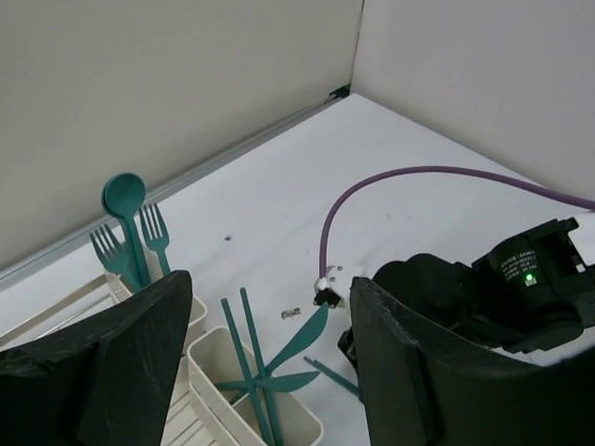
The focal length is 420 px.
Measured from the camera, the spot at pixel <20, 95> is twenty inches away.
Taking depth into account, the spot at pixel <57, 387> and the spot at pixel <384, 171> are thirty-one inches apart.
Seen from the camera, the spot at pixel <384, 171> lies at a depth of thirty-two inches.
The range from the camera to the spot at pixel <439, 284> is thirteen inches.
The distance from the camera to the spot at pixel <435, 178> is thirty-two inches.
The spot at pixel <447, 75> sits thirty-three inches from the camera.
